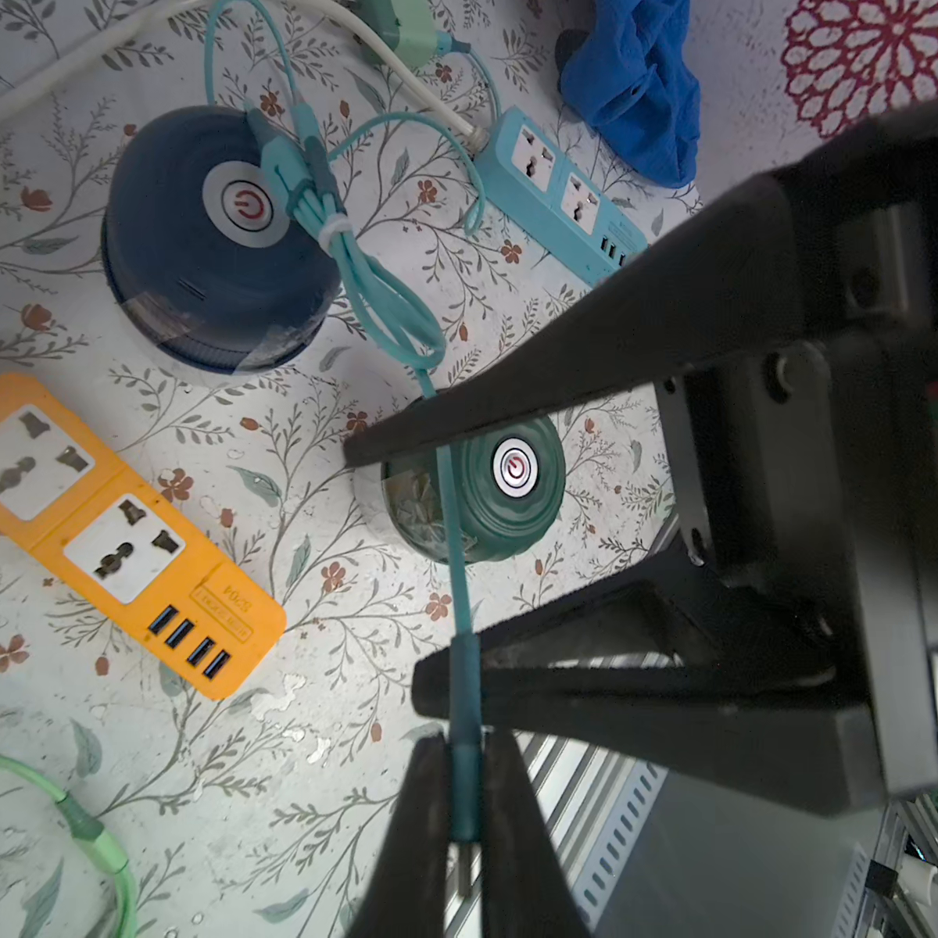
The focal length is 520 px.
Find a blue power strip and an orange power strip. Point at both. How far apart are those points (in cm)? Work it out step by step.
Blue power strip: at (538, 187), depth ≈ 37.0 cm
Orange power strip: at (12, 451), depth ≈ 21.1 cm
Difference across the image ≈ 29.1 cm
Depth difference = 37.0 - 21.1 = 15.9 cm
Straight-line distance = sqrt(difference across the image^2 + depth difference^2) = sqrt(29.1^2 + 15.9^2) = 33.2 cm
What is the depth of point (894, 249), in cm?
6.8
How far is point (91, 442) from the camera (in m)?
0.225
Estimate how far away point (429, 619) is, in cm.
33.0
